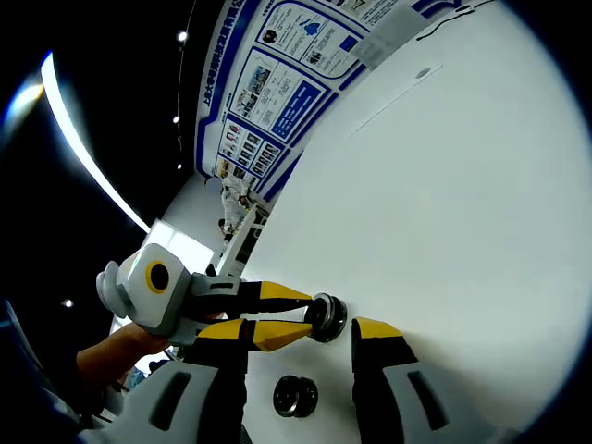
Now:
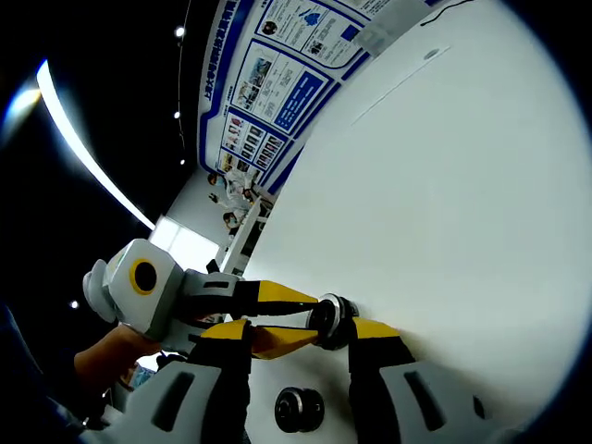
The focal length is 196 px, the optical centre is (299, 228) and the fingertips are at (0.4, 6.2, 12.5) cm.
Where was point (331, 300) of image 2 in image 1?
[324, 298]
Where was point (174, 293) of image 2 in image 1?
[183, 293]
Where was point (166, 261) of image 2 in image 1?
[177, 263]
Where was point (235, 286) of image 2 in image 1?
[239, 286]
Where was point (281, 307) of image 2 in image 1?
[280, 304]
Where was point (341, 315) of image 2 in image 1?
[331, 311]
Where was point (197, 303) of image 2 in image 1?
[204, 302]
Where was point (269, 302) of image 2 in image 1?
[270, 299]
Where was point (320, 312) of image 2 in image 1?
[314, 309]
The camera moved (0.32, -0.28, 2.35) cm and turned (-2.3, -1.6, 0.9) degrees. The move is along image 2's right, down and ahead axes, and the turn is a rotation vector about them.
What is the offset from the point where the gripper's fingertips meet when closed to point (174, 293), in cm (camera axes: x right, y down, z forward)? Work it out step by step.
In image 1: (183, 293)
Lens distortion: too large to triangulate
Estimated depth: about 14.4 cm
Right of the camera: about -11.3 cm
Down from the camera: about 5.9 cm
Offset = (right, down, depth) - fingertips = (-11.3, 5.9, 14.4) - (0.4, 6.2, 12.5) = (-11.7, -0.3, 1.9) cm
If I closed now, would that point be between the fingertips? no
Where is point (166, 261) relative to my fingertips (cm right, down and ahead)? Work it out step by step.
In image 1: (177, 263)
Lens distortion: too large to triangulate
Estimated depth: about 14.1 cm
Right of the camera: about -11.6 cm
Down from the camera: about 2.8 cm
Offset = (right, down, depth) - fingertips = (-11.6, 2.8, 14.1) - (0.4, 6.2, 12.5) = (-12.0, -3.4, 1.6) cm
If I closed now, would that point be between the fingertips? no
